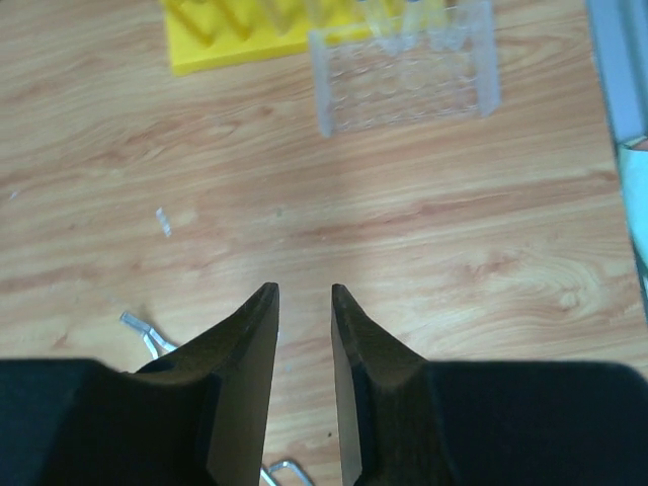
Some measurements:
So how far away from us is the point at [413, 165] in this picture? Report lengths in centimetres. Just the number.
32
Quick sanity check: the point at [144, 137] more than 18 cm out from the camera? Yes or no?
yes
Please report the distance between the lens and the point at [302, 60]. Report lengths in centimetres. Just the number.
33
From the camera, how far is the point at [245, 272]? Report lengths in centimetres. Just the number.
35
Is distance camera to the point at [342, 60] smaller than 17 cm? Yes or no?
no
